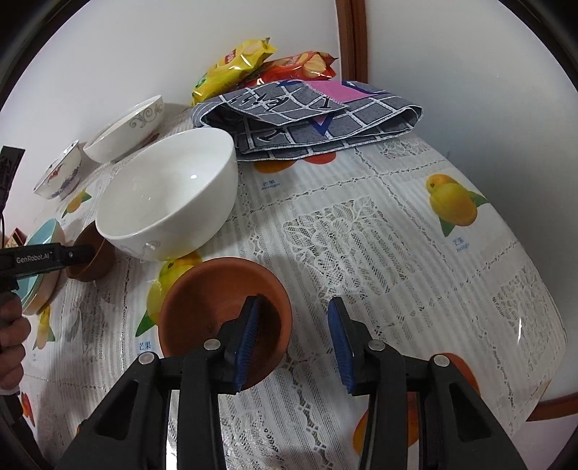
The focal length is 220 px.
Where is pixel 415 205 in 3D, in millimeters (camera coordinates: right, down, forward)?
(103, -35, 166)

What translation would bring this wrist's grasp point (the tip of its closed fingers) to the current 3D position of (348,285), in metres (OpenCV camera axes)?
(0.033, -0.012, 0.005)

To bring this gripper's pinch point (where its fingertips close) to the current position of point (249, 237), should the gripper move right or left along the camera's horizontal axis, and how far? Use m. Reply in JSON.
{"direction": "left", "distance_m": 0.034}

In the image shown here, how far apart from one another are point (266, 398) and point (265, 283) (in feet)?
0.216

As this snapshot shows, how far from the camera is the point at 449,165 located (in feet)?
0.635

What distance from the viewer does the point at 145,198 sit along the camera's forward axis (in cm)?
16.8

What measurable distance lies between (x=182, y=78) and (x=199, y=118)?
360mm

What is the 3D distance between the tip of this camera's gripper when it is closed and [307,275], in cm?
2.3

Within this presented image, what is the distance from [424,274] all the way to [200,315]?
144 mm

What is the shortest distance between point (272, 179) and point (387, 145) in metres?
0.136

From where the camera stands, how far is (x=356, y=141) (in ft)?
0.688

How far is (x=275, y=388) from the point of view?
0.341 ft

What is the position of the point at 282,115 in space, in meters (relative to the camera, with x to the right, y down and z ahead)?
(-0.013, -0.148, 0.220)

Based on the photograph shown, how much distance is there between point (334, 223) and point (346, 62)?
0.521 m

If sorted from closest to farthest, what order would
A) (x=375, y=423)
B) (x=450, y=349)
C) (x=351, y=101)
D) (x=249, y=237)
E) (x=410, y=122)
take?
(x=375, y=423)
(x=450, y=349)
(x=249, y=237)
(x=410, y=122)
(x=351, y=101)

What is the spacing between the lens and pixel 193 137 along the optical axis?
0.166m

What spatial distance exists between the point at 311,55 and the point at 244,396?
0.465m

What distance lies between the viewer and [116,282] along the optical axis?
0.503ft

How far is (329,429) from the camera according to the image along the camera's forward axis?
0.088 metres

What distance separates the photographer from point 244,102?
25.0 cm

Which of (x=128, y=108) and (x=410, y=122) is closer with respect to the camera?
(x=410, y=122)

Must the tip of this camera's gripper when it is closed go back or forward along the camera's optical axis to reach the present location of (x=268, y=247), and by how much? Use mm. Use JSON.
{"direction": "forward", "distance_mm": 28}

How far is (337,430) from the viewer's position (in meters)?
0.087

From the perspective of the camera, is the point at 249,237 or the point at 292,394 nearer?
the point at 292,394

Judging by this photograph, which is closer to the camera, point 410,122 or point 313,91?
point 410,122

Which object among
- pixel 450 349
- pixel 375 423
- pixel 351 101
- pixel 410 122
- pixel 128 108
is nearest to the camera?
pixel 375 423

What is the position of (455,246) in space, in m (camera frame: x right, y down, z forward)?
(0.125, 0.000, 0.139)
